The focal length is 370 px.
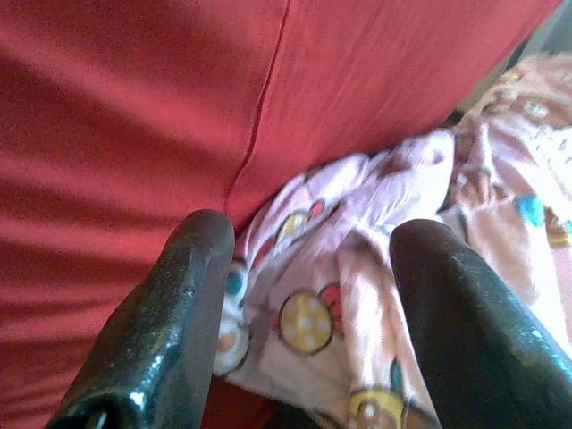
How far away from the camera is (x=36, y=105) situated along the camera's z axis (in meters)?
0.145

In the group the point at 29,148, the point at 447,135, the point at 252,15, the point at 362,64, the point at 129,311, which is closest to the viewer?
the point at 129,311

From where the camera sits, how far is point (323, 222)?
45.8 cm

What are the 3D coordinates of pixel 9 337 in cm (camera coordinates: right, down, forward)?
(-18.8, 8.3, 23.9)

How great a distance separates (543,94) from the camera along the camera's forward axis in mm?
904

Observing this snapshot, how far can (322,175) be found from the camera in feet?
1.633

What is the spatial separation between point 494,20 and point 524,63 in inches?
31.39

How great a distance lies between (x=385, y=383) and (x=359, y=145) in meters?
0.331

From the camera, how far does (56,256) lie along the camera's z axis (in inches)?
8.40

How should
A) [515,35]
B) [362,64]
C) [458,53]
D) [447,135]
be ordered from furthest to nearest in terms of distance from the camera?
[447,135] → [515,35] → [458,53] → [362,64]

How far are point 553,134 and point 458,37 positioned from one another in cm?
50.9

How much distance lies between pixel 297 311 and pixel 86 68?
31.9cm

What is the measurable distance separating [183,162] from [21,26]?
119 mm

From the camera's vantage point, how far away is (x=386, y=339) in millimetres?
361

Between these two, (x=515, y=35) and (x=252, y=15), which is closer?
(x=252, y=15)

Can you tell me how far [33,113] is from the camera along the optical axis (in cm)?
14.7

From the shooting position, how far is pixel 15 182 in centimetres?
16.5

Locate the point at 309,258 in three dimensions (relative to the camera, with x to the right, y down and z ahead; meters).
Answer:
(0.025, 0.052, 0.420)

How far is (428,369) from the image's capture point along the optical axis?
3.12 inches

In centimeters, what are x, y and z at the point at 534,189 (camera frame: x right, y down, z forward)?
(40.0, -4.0, 57.5)

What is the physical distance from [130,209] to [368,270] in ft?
0.850

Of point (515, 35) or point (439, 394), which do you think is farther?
point (515, 35)

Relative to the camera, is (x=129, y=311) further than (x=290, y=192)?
No
